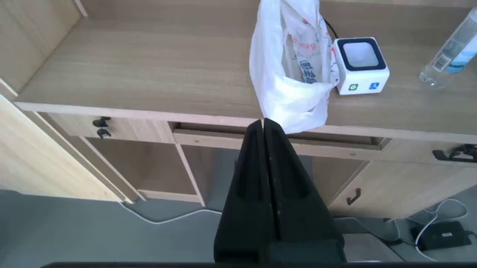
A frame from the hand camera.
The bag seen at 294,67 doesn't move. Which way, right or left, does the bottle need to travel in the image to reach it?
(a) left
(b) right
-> (a) left
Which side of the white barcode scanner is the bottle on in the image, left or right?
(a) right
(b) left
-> (a) right
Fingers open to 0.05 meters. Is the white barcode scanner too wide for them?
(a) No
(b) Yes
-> (b) Yes
